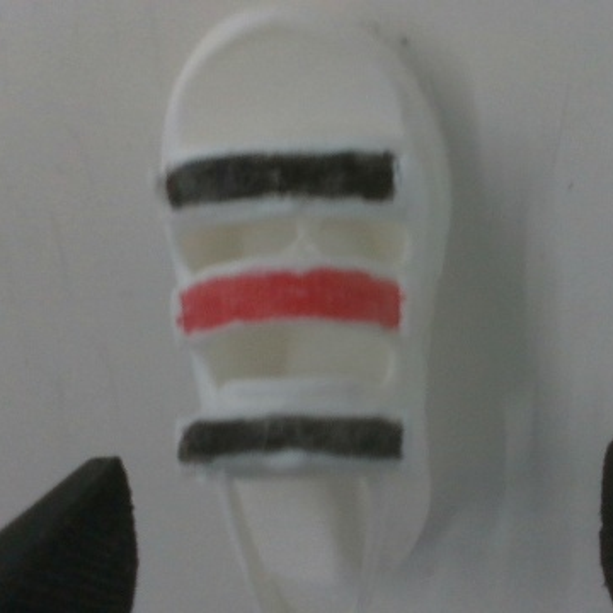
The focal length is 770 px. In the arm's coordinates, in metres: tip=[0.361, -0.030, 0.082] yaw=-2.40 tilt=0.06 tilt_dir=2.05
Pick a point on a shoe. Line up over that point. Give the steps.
Shoe: at (293, 324)
Where the gripper would land: (375, 439)
Error right in the picture ≈ -0.014 m
Error up in the picture ≈ 0.019 m
Picture right, in the arm's axes = (cos(yaw), sin(yaw)) = (cos(-2.40), sin(-2.40)) = (-0.737, -0.675)
Picture up, in the arm's axes = (-sin(yaw), cos(yaw)) = (0.675, -0.737)
Move = error right × picture right + error up × picture up = -0.014 × (-0.737, -0.675) + 0.019 × (0.675, -0.737) = (0.023, -0.005) m
New position = tip + move = (0.361, -0.030) + (0.023, -0.005) = (0.384, -0.035) m
Distance to move = √(0.023² + (-0.005)²) = 0.024 m
Lined up before the move (within 0.02 m)? 0.024 ≥ 0.02, so no
